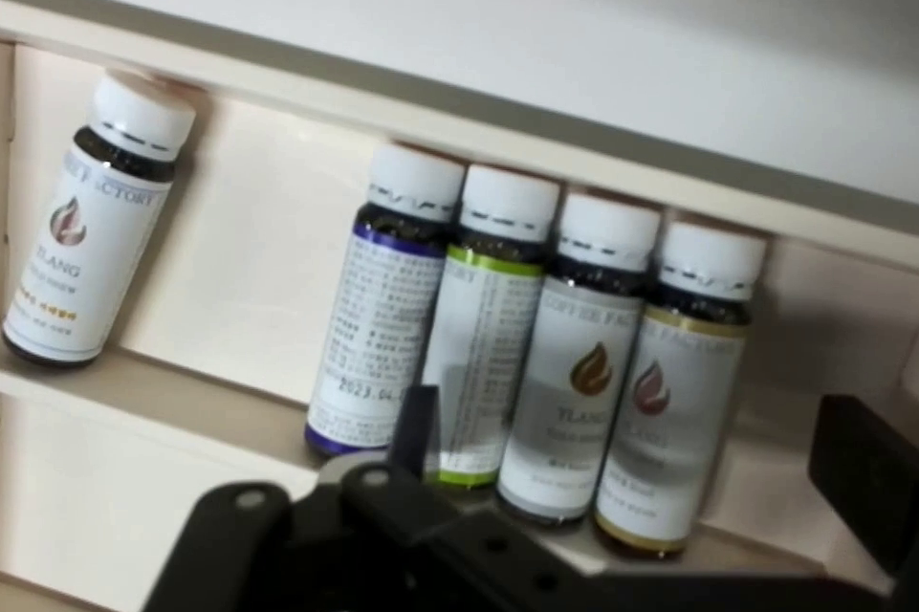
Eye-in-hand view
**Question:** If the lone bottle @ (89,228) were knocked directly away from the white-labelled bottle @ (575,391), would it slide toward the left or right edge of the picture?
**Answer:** left

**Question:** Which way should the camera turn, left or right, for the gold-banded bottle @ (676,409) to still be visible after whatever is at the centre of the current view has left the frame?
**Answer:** right

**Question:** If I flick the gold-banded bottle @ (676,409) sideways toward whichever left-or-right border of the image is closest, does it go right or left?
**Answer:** right

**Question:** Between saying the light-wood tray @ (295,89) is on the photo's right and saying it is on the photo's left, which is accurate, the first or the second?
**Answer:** the second

